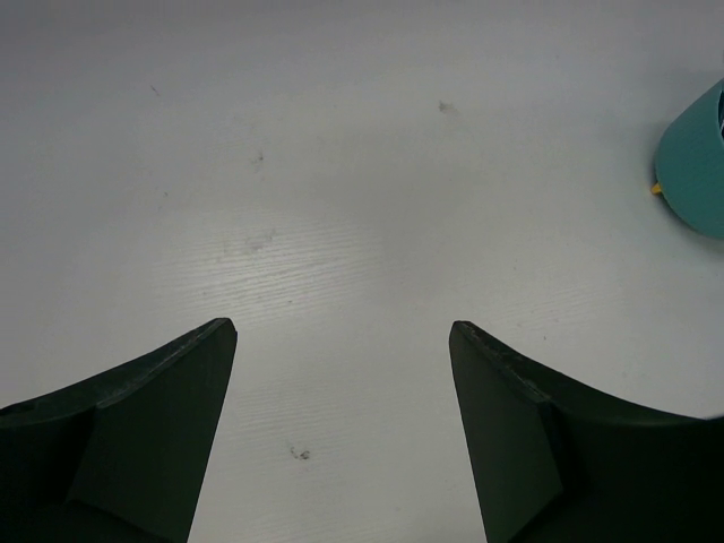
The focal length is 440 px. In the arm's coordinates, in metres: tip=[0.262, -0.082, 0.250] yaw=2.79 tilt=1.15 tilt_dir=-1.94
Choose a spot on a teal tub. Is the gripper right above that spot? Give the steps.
Teal tub: pixel (700, 158)
Spot straight below the gripper: (337, 372)
Error right in the picture ≈ 0.297 m
Error up in the picture ≈ 0.171 m
Picture right, in the arm's axes = (cos(yaw), sin(yaw)) = (cos(2.79), sin(2.79)) = (-0.939, 0.344)
Picture up, in the arm's axes = (-sin(yaw), cos(yaw)) = (-0.344, -0.939)
Move = error right × picture right + error up × picture up = 0.297 × (-0.939, 0.344) + 0.171 × (-0.344, -0.939) = (-0.338, -0.058) m
Goal = tip + move = (0.262, -0.082) + (-0.338, -0.058) = (-0.076, -0.140) m
Length of the move = √((-0.338)² + (-0.058)²) = 0.343 m
Lined up (within 0.02 m)? 0.343 ≥ 0.02, so no
